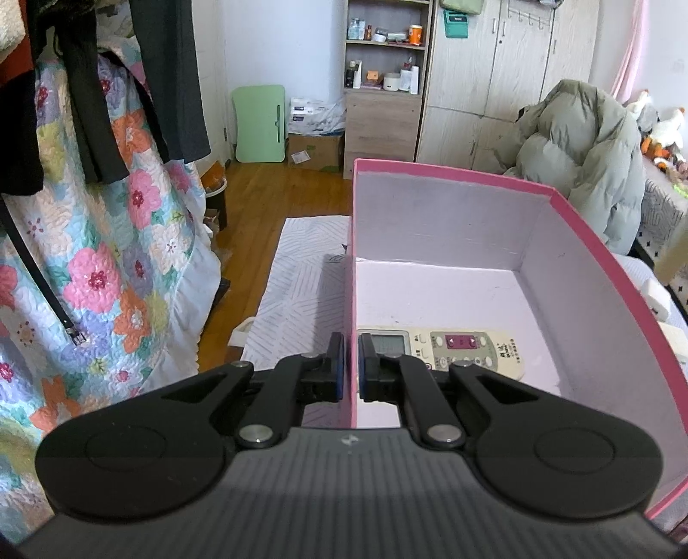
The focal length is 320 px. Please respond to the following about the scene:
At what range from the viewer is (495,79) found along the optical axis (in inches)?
61.21

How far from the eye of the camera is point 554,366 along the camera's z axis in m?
0.240

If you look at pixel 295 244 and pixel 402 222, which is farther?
pixel 295 244

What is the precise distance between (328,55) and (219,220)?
1298 mm

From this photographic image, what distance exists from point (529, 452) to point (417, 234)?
274 millimetres

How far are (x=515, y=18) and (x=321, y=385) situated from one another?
6.996 feet

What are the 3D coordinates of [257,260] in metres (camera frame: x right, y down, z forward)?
(-0.406, -0.022, 1.449)

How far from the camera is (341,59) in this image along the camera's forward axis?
1.701 m

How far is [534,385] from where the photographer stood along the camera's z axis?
0.745 feet

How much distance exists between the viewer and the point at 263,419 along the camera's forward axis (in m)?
0.062

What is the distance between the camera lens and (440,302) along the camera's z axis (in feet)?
0.975

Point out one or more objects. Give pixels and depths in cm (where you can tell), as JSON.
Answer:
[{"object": "floral quilt", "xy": [108, 258], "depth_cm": 56.1}, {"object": "cream remote control", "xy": [469, 351], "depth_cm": 23.3}, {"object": "pink box", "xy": [602, 241]}, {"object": "padded grey-green jacket", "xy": [581, 151], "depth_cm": 76.1}]

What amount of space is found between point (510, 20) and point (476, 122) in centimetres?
73.0

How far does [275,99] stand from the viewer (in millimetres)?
2017

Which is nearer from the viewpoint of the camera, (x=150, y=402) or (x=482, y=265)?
(x=150, y=402)

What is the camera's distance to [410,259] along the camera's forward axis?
33.2 centimetres

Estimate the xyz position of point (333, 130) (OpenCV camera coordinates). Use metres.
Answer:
(-0.085, -0.898, 2.009)

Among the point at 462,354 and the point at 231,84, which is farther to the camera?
the point at 231,84
